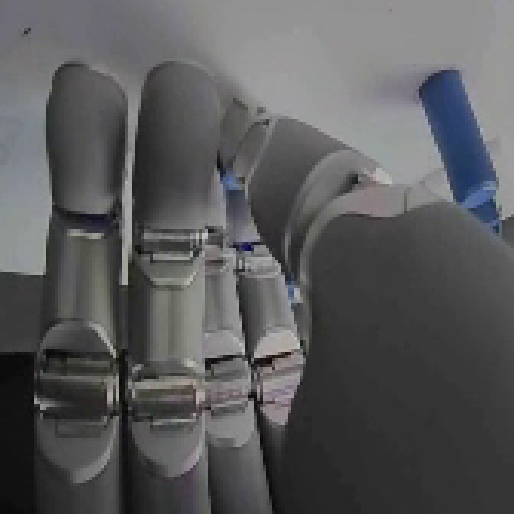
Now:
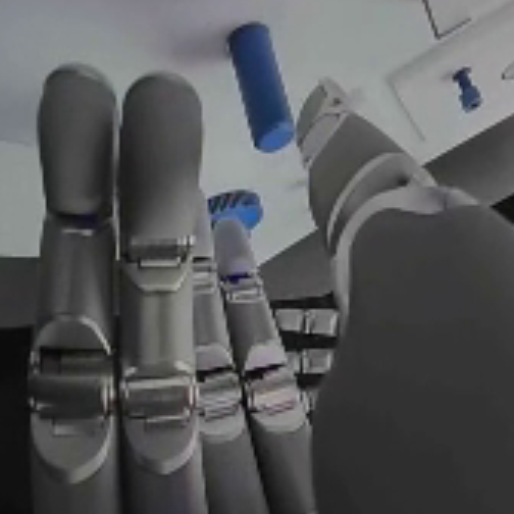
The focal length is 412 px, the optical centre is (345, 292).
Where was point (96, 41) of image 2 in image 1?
[288, 69]
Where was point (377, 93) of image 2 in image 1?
[511, 144]
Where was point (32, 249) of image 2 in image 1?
hidden
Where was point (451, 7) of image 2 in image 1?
out of view
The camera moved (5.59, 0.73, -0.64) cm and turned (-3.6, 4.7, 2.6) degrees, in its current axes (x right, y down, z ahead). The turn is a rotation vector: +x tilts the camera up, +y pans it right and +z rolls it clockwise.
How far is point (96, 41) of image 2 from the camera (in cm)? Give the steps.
Match in image 1: (288, 69)
Lens distortion: too large to triangulate
Depth by eye ≈ 11.9 cm
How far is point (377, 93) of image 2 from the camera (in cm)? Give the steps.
Match in image 1: (511, 144)
Lens distortion: too large to triangulate
Depth by eye ≈ 23.3 cm
